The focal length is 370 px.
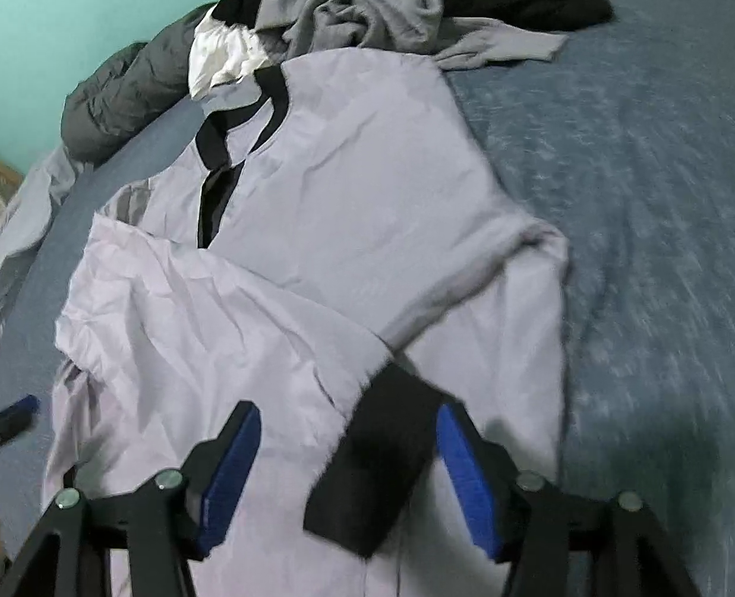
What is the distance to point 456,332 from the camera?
19.0 centimetres

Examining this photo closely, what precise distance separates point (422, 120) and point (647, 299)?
0.625 ft

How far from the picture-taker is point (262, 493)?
0.572 feet

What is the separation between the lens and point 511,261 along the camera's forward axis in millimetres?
189

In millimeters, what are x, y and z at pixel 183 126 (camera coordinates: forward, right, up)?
(585, -344, 334)

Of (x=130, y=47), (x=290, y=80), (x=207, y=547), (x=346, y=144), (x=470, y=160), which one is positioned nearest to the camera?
(x=207, y=547)

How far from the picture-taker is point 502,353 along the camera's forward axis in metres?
0.165

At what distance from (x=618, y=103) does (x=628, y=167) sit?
3.15 inches

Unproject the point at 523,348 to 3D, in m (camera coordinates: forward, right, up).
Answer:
(0.160, 0.073, -0.023)

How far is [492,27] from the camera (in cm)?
31.5

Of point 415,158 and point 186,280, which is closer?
point 415,158

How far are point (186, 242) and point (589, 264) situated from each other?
33.6 centimetres

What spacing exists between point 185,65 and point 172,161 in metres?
0.352

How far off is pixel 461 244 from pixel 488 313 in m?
0.039

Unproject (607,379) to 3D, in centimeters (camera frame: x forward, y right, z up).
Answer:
(15.1, 12.0, -3.8)

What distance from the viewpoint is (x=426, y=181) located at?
0.726 ft

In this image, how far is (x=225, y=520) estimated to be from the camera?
0.072 m

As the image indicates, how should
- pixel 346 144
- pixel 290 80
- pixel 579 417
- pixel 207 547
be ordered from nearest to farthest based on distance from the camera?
pixel 207 547, pixel 579 417, pixel 346 144, pixel 290 80

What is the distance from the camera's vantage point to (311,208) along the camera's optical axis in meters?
0.254

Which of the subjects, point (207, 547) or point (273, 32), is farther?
point (273, 32)

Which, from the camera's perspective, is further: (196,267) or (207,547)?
(196,267)

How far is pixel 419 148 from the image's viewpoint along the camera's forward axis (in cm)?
23.5

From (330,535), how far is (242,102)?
0.540 m
